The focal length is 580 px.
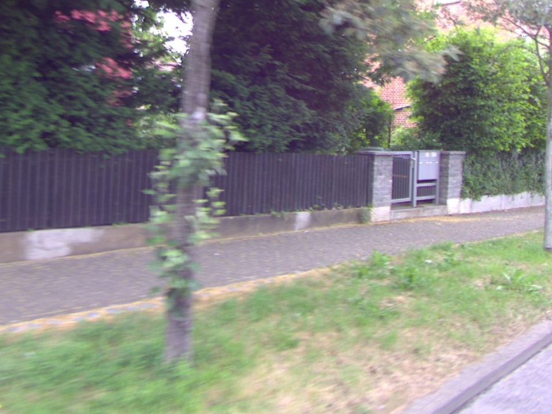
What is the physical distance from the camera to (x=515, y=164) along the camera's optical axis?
1534cm

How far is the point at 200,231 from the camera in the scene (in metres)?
7.80

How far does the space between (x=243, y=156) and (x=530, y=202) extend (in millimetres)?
10376

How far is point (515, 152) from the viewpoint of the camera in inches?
599

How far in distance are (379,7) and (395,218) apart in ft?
26.5

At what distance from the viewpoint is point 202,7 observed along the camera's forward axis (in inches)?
125

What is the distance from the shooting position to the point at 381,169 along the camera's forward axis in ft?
35.9

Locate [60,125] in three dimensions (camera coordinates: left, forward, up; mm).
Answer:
(2324, 5940, 840)

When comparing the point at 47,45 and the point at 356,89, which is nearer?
the point at 47,45

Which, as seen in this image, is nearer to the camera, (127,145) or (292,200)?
(127,145)

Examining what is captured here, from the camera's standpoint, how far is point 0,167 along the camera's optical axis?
660cm

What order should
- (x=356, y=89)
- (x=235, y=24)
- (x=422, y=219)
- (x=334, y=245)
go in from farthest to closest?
(x=356, y=89) > (x=422, y=219) > (x=334, y=245) > (x=235, y=24)

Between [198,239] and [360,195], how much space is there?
3909 millimetres

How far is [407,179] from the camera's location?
12.2 meters

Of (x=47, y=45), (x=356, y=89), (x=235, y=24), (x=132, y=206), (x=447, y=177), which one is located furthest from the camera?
(x=356, y=89)

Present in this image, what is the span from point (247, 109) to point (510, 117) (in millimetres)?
7237

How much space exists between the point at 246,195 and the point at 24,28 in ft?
14.5

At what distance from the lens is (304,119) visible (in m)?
9.41

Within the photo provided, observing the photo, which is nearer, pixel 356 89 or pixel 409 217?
pixel 409 217

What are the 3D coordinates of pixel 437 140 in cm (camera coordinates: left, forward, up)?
(-339, 1339, 143)

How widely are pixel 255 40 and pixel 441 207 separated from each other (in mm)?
5752

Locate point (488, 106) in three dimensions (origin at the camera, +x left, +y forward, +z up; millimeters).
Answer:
(-4340, 13109, 2074)

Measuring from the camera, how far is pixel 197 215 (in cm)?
775
